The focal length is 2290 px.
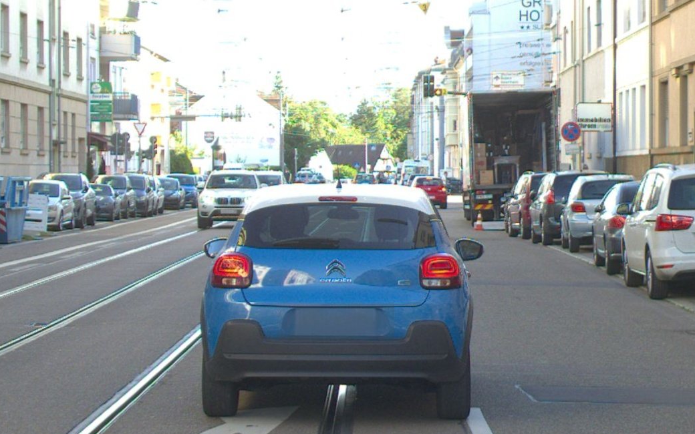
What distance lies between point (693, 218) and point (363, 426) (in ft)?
50.6

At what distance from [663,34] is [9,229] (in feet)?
74.1

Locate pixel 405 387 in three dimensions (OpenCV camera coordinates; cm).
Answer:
(35, 101, 1356)

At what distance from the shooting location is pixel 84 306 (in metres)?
26.7

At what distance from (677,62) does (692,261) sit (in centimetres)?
3212

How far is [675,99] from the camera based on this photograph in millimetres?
60861

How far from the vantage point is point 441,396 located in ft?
46.3

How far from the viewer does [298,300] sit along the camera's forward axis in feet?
44.4

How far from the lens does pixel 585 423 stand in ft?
47.9

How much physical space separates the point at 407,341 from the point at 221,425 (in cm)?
132

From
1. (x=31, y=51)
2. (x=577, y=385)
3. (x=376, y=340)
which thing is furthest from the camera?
(x=31, y=51)

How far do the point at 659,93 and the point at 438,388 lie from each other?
51488mm

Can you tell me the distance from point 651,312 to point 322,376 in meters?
13.7

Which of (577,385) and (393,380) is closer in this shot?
(393,380)

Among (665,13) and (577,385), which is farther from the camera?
(665,13)

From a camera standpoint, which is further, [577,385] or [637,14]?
[637,14]

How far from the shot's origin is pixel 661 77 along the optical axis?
63487 mm

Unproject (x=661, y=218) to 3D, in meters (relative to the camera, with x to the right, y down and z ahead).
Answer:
(4.17, 0.02, 30.30)

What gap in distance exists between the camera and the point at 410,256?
13713mm

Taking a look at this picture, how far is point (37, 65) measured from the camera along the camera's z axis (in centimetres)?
7979

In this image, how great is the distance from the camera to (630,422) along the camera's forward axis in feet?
48.4

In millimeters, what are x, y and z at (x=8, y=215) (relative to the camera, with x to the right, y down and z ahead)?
(-7124, -28, 48314)

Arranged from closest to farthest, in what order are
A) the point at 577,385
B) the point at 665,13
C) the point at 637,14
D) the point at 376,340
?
the point at 376,340 < the point at 577,385 < the point at 665,13 < the point at 637,14
